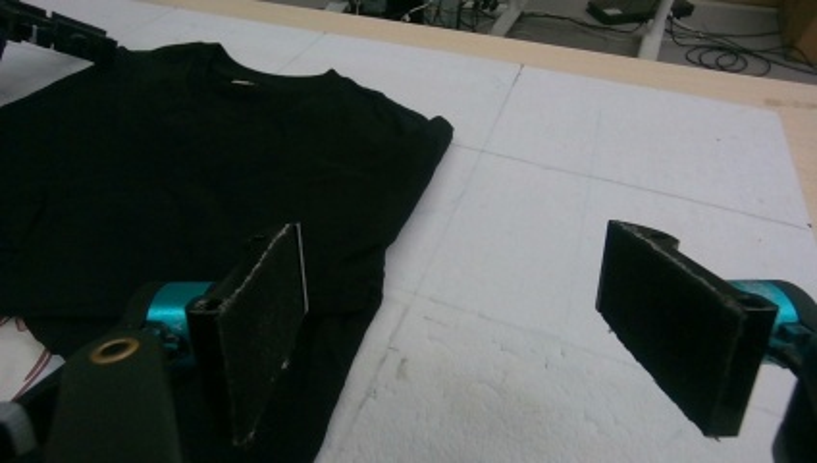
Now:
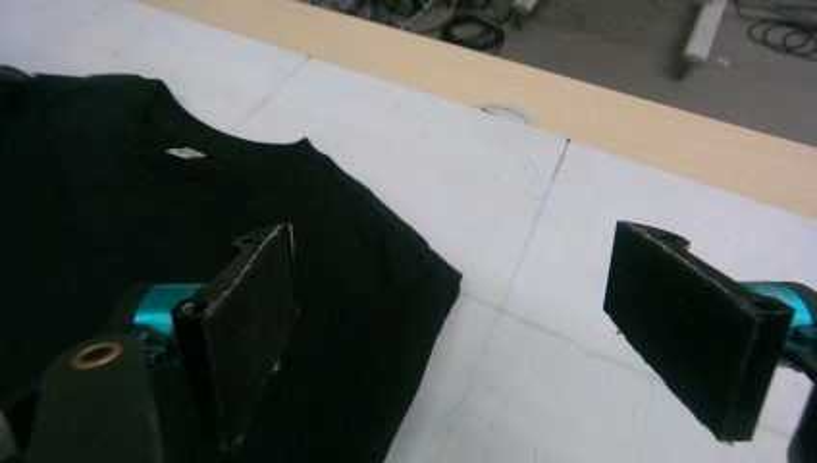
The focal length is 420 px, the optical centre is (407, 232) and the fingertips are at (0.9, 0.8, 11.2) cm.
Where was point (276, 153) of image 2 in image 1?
[310, 80]
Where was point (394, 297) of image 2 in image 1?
[406, 141]
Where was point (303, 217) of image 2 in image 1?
[335, 108]
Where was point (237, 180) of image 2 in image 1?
[285, 94]
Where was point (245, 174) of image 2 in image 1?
[290, 91]
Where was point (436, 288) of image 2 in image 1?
[435, 131]
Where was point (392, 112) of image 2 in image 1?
[392, 58]
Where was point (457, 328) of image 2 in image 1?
[453, 160]
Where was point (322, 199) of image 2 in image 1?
[349, 99]
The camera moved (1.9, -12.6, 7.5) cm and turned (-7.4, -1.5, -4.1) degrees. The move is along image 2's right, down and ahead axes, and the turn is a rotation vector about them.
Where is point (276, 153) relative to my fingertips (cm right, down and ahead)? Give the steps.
Match in image 1: (310, 80)
Lens distortion: small
With the camera's turn undone = (310, 80) rotated by (7.4, 1.5, 4.1) degrees = (330, 10)
Disparity in y = 10 - 153 = -143 px
Pixels from centre = 10 - 232 = -222 px
Depth = (focal length * move down - pixels from centre * move ahead) / disparity = (420 * (-12.6) - (-222) * 7.5) / (-143) = (-5292 - (-1665)) / (-143) = -3627 / (-143) = 25.4 cm
Right of the camera = (x - centre x) * depth / focal length = (276 - 407) * 25.4 / 420 = -7.9 cm
Down from the camera = (y - centre y) * depth / focal length = (153 - 232) * 25.4 / 420 = -4.8 cm
Offset = (right, down, depth) - fingertips = (-7.9, -4.8, 25.4) - (0.9, 0.8, 11.2) = (-8.8, -5.6, 14.2) cm
Between the fingers? no
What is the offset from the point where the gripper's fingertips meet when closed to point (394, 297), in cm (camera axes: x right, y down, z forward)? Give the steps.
Match in image 1: (406, 141)
Lens distortion: small
With the camera's turn undone = (406, 141) rotated by (7.4, 1.5, 4.1) degrees = (426, 83)
Disparity in y = 83 - 297 = -214 px
Pixels from centre = 83 - 232 = -149 px
Depth = (focal length * move down - pixels from centre * move ahead) / disparity = (420 * (-12.6) - (-149) * 7.5) / (-214) = (-5292 - (-1117.5)) / (-214) = -4174.5 / (-214) = 19.5 cm
Right of the camera = (x - centre x) * depth / focal length = (394 - 407) * 19.5 / 420 = -0.6 cm
Down from the camera = (y - centre y) * depth / focal length = (297 - 232) * 19.5 / 420 = 3.0 cm
Offset = (right, down, depth) - fingertips = (-0.6, 3.0, 19.5) - (0.9, 0.8, 11.2) = (-1.5, 2.2, 8.3) cm
Between the fingers? no
